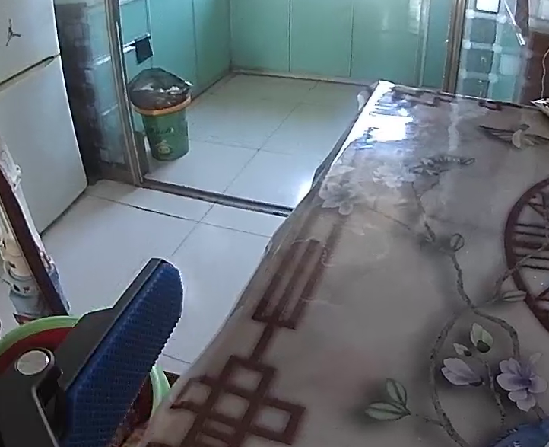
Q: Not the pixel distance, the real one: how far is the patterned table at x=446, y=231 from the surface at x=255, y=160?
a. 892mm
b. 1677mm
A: b
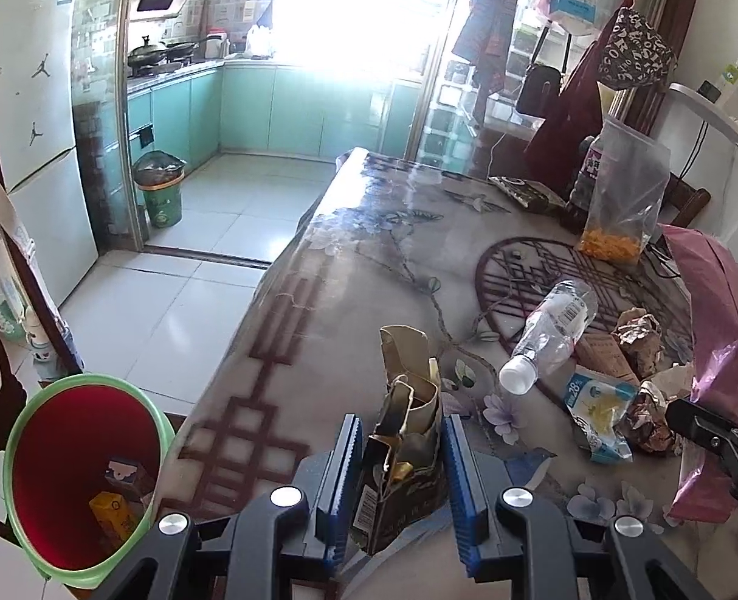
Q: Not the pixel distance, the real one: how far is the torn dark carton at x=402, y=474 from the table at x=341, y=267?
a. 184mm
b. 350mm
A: b
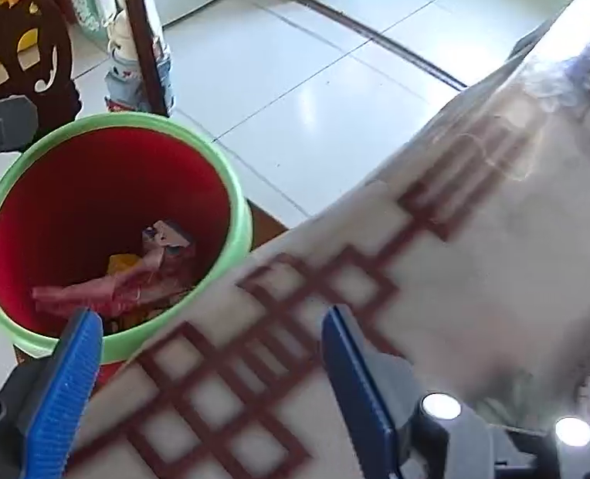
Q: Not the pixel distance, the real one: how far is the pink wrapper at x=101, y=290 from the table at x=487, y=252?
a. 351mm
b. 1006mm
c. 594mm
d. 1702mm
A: a
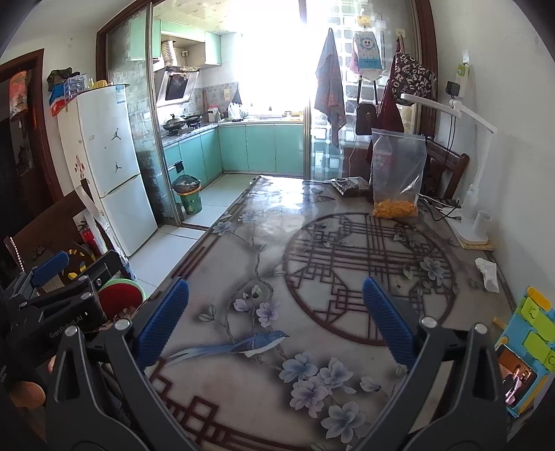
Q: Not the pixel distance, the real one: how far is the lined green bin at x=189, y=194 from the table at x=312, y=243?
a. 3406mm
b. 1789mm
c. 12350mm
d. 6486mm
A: b
